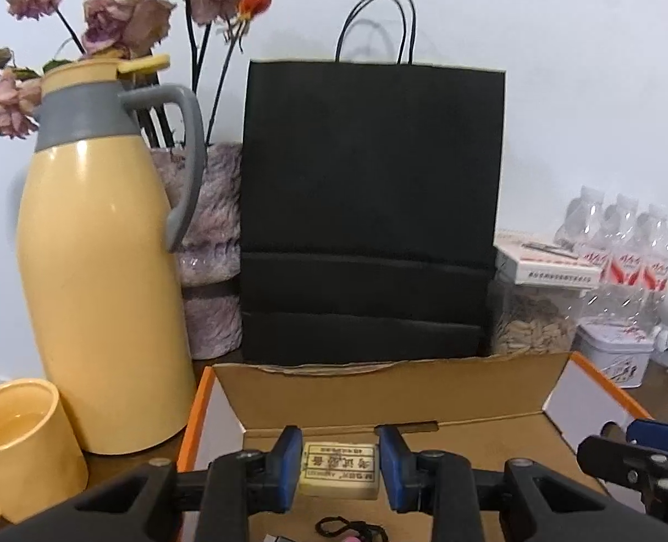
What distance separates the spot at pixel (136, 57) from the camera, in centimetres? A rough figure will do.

The spot at pixel (136, 57) sits 29 centimeters from the camera.

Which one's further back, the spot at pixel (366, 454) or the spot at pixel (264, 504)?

Of the pair the spot at pixel (366, 454) and the spot at pixel (264, 504), the one farther out is the spot at pixel (366, 454).

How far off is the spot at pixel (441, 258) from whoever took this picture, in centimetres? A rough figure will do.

Along the camera's viewing axis, the spot at pixel (441, 258) is 40 centimeters out.

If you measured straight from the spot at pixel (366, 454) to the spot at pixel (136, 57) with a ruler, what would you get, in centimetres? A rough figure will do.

Taking depth into account, the spot at pixel (366, 454) and the spot at pixel (136, 57) are 35 centimeters apart.

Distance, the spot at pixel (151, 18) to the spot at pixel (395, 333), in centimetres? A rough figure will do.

The segment joining the spot at pixel (151, 18) and the spot at pixel (395, 333) has a length of 39 centimeters.

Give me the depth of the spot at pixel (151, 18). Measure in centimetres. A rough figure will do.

The spot at pixel (151, 18) lies at roughly 28 centimeters from the camera.

